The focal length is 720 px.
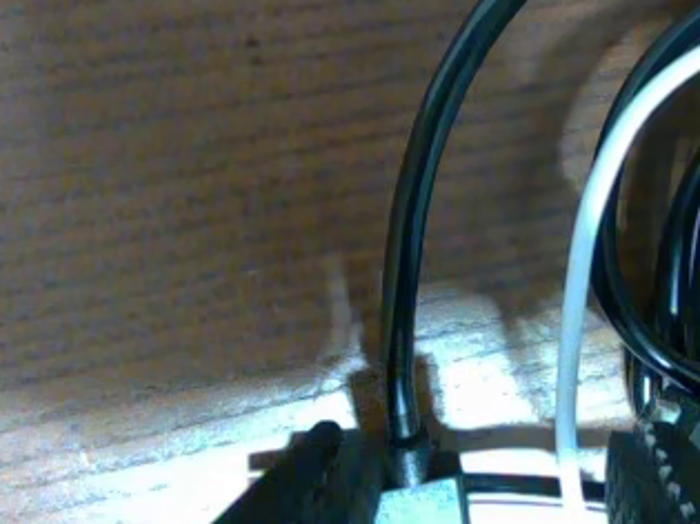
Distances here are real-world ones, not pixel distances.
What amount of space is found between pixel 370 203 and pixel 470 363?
1.21 inches

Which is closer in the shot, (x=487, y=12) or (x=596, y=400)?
(x=487, y=12)

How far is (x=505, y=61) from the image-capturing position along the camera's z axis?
103 millimetres

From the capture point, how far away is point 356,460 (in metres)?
0.101

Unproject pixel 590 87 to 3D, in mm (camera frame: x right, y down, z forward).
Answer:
(37, -27, 105)

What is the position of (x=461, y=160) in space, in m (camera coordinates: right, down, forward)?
(0.017, -0.015, 0.107)

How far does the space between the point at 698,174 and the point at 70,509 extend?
10.5 cm

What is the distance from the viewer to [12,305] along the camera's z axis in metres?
0.110

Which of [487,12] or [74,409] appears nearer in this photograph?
[487,12]

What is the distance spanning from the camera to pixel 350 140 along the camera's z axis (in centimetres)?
10.6

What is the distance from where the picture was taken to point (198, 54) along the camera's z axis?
0.334 feet

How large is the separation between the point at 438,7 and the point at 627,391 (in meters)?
0.070

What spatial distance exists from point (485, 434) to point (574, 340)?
0.023 metres

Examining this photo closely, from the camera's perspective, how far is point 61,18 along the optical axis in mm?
100

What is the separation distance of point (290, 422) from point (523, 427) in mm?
38

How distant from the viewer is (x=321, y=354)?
4.50 inches

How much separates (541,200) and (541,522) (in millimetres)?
57

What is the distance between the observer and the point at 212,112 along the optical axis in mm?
104

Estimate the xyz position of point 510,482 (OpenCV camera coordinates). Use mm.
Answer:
(27, 37, 121)

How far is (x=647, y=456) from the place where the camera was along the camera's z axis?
0.083m
